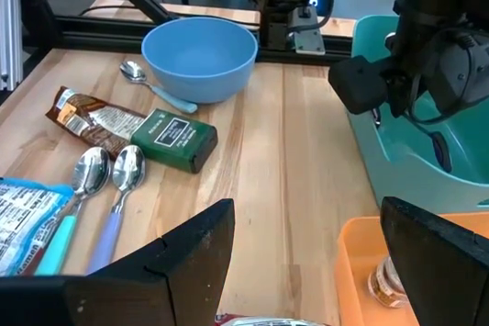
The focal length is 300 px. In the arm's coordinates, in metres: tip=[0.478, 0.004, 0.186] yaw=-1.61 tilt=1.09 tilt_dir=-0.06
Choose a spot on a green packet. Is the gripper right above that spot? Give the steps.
Green packet: pixel (176, 140)
Where the gripper would land: below the picture
Offset right in the picture ≈ -0.131 m
Offset up in the picture ≈ 0.188 m
Picture right, in the arm's axes = (cos(yaw), sin(yaw)) = (cos(-1.61), sin(-1.61)) = (-0.039, -0.999)
Picture up, in the arm's axes = (-sin(yaw), cos(yaw)) = (0.999, -0.039)
Move = offset right × picture right + offset up × picture up = -0.131 × (-0.039, -0.999) + 0.188 × (0.999, -0.039) = (0.193, 0.124) m
New position = tip + move = (0.478, 0.004) + (0.193, 0.124) = (0.671, 0.128) m
Length of the move = √(0.193² + 0.124²) = 0.229 m
Lined up (within 0.02 m)? 0.229 ≥ 0.02, so no
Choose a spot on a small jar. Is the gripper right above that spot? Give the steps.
Small jar: pixel (384, 285)
Where the gripper would land: below the picture
Offset right in the picture ≈ 0.081 m
Offset up in the picture ≈ 0.034 m
Picture right, in the arm's axes = (cos(yaw), sin(yaw)) = (cos(-1.61), sin(-1.61)) = (-0.039, -0.999)
Picture up, in the arm's axes = (-sin(yaw), cos(yaw)) = (0.999, -0.039)
Move = offset right × picture right + offset up × picture up = 0.081 × (-0.039, -0.999) + 0.034 × (0.999, -0.039) = (0.031, -0.082) m
New position = tip + move = (0.478, 0.004) + (0.031, -0.082) = (0.509, -0.078) m
Length of the move = √(0.031² + (-0.082)²) = 0.088 m
Lined up (within 0.02 m)? 0.088 ≥ 0.02, so no
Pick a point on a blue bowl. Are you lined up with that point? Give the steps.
Blue bowl: pixel (199, 50)
Where the gripper would land: below the picture
Offset right in the picture ≈ -0.140 m
Offset up in the picture ≈ 0.371 m
Picture right, in the arm's axes = (cos(yaw), sin(yaw)) = (cos(-1.61), sin(-1.61)) = (-0.039, -0.999)
Picture up, in the arm's axes = (-sin(yaw), cos(yaw)) = (0.999, -0.039)
Move = offset right × picture right + offset up × picture up = -0.140 × (-0.039, -0.999) + 0.371 × (0.999, -0.039) = (0.376, 0.125) m
New position = tip + move = (0.478, 0.004) + (0.376, 0.125) = (0.854, 0.129) m
Length of the move = √(0.376² + 0.125²) = 0.396 m
Lined up (within 0.02 m)? 0.396 ≥ 0.02, so no
